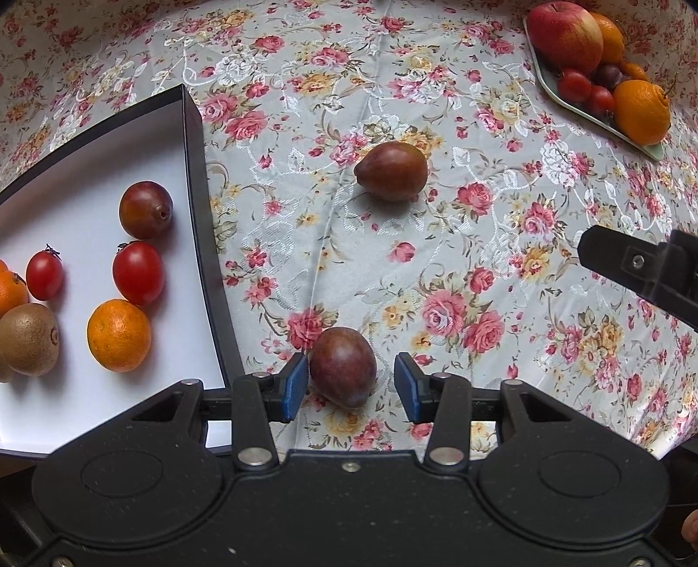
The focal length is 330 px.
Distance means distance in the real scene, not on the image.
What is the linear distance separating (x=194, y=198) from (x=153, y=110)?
83 mm

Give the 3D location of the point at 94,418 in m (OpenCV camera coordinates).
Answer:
(-0.180, 0.095, 0.160)

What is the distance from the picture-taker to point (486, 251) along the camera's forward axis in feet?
0.621

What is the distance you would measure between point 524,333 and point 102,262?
0.923ft

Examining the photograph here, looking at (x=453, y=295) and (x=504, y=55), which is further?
(x=504, y=55)

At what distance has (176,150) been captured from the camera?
0.604ft

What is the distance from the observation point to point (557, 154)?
0.667ft

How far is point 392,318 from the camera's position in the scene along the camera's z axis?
181mm

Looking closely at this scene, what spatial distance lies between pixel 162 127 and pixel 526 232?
255 millimetres

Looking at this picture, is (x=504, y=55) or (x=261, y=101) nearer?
(x=261, y=101)

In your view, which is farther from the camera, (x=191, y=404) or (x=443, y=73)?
(x=443, y=73)

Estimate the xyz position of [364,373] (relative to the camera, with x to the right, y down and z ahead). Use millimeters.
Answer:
(6, 43, 153)

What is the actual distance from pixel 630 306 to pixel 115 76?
0.495m

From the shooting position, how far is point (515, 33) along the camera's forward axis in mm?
222

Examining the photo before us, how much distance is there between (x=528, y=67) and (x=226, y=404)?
1.078ft

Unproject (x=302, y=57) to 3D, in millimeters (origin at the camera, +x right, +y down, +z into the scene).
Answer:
(-38, -172, 203)

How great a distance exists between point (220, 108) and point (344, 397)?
0.672 ft

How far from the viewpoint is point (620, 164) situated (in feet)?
0.682

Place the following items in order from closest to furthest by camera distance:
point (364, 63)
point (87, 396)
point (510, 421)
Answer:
1. point (510, 421)
2. point (87, 396)
3. point (364, 63)

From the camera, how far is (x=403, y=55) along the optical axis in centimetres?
20.6

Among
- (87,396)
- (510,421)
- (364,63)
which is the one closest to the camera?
(510,421)

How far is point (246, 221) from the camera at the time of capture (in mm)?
184

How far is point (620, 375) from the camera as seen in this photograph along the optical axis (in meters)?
0.183
